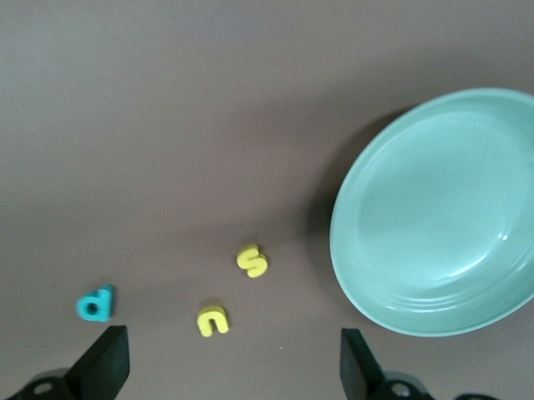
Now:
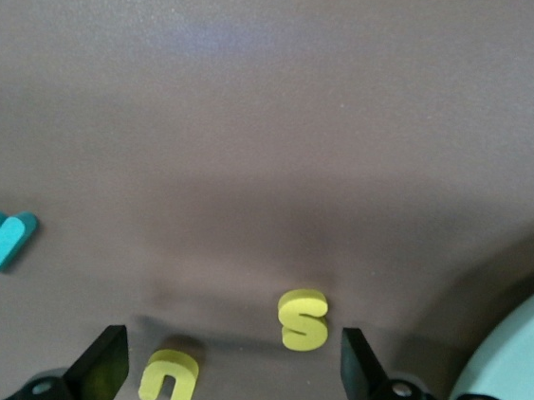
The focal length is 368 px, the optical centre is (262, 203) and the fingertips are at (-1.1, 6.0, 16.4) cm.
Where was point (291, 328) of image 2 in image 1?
[248, 267]
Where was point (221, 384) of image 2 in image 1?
[237, 310]
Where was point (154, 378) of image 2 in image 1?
[204, 323]
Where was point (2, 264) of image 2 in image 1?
[108, 313]
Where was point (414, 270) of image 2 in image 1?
[287, 211]
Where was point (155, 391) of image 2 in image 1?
[208, 329]
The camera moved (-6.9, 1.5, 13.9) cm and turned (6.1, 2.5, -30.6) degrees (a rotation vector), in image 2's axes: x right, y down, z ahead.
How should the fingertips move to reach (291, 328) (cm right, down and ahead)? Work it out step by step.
In image 1: (248, 267)
Lens distortion: small
With the camera's turn undone = (248, 267) rotated by (-6.1, -2.5, 30.6) degrees = (190, 286)
Shift in x = 190 - 291 = -101 px
Pixels from centre = 190 - 262 = -72 px
Depth = (focal length * move right - pixels from centre * move ahead) / shift = (368 * (-6.9) - (-72) * 13.9) / (-101) = (-2539.2 - (-1000.8)) / (-101) = -1538.4 / (-101) = 15.2 cm
Right of the camera = (x - centre x) * depth / focal length = (291 - 262) * 15.2 / 368 = 1.2 cm
Down from the camera = (y - centre y) * depth / focal length = (328 - 203) * 15.2 / 368 = 5.2 cm
From the fingertips = (right, down, depth) - fingertips = (1.2, 5.2, 15.2) - (-1.1, 6.0, 16.4) = (2.3, -0.8, -1.2) cm
Would closing now pinch that exact spot? maybe
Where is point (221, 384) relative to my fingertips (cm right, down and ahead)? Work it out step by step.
In image 1: (237, 310)
Lens distortion: small
With the camera's turn undone = (237, 310) rotated by (-6.1, -2.5, 30.6) degrees = (157, 320)
Shift in x = 157 - 221 = -64 px
Pixels from centre = 157 - 262 = -105 px
Depth = (focal length * move right - pixels from centre * move ahead) / shift = (368 * (-6.9) - (-105) * 13.9) / (-64) = (-2539.2 - (-1459.5)) / (-64) = -1079.7 / (-64) = 16.9 cm
Right of the camera = (x - centre x) * depth / focal length = (221 - 262) * 16.9 / 368 = -1.9 cm
Down from the camera = (y - centre y) * depth / focal length = (384 - 203) * 16.9 / 368 = 8.3 cm
From the fingertips = (right, down, depth) - fingertips = (-1.9, 8.3, 16.9) - (-1.1, 6.0, 16.4) = (-0.8, 2.3, 0.5) cm
Would closing now pinch that exact spot? no
